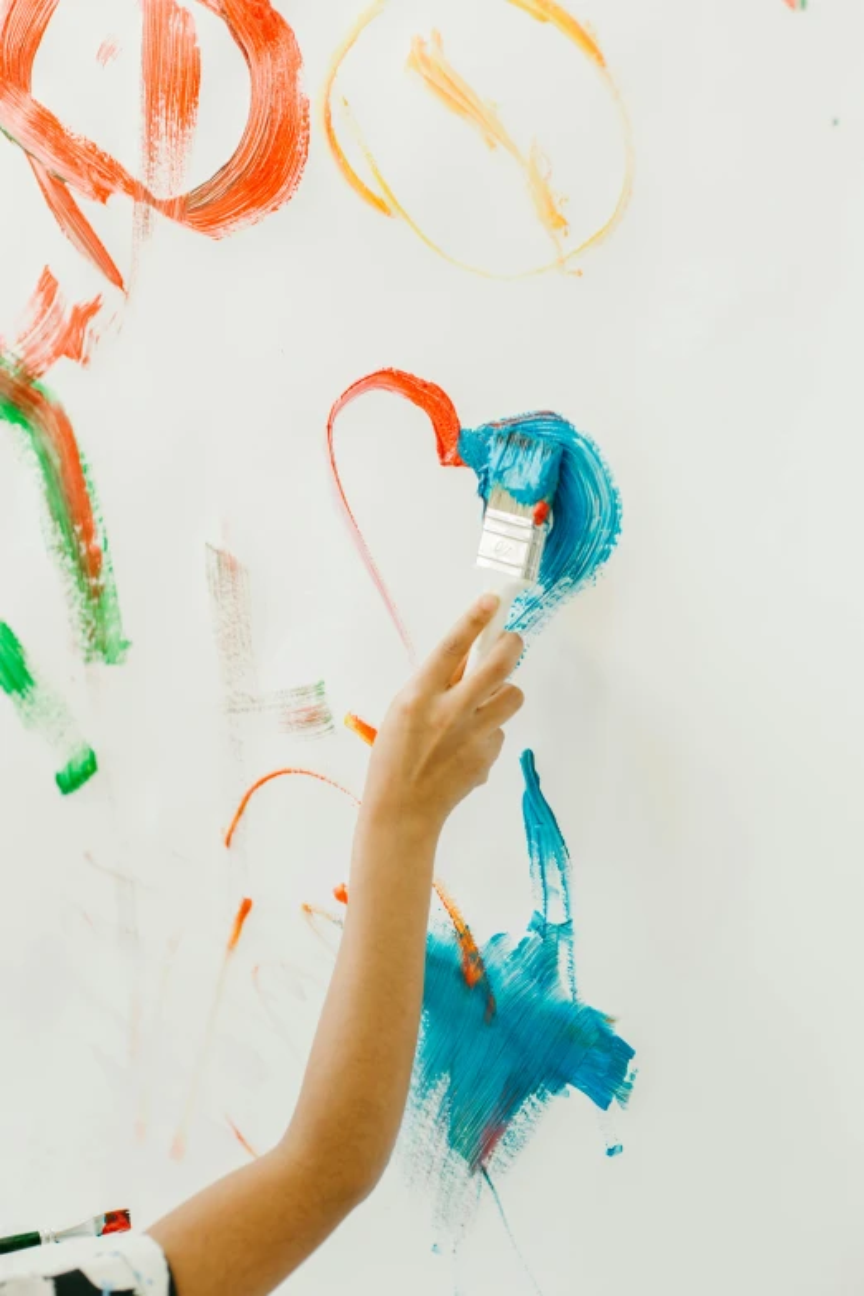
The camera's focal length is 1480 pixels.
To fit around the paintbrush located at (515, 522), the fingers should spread 4 centimetres.
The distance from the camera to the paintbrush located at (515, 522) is 86 centimetres.
